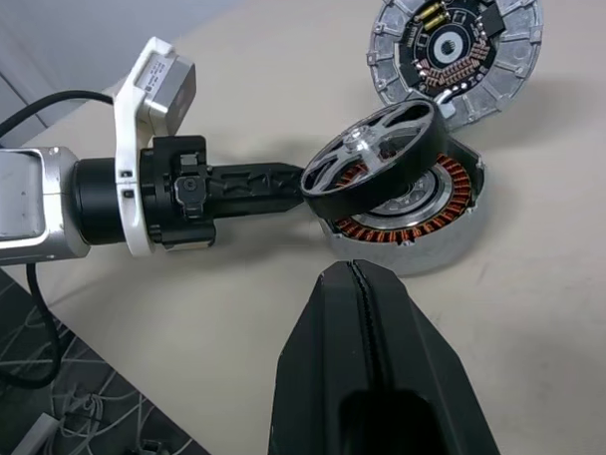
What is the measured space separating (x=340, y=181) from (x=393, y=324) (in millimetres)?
150

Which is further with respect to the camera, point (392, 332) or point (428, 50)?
point (428, 50)

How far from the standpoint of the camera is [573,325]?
0.155 m

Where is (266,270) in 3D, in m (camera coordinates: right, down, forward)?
(-0.022, 0.026, 0.236)

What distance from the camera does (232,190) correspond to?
21.2 centimetres

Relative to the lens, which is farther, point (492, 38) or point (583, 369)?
point (492, 38)

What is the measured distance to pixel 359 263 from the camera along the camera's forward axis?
9.1cm

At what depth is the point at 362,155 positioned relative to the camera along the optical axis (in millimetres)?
203

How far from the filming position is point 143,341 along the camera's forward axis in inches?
9.05

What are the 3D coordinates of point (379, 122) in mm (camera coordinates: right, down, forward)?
(41, -57, 212)

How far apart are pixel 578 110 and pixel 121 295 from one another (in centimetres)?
32.0

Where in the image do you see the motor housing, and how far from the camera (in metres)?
(419,222), 0.192 metres

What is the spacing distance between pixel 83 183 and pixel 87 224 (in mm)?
20

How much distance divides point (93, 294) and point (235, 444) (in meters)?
0.168

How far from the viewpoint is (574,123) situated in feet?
0.765

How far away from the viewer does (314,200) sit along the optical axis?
0.192m

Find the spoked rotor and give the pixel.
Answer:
[374, 159]

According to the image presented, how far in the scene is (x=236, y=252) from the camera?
10.02 inches
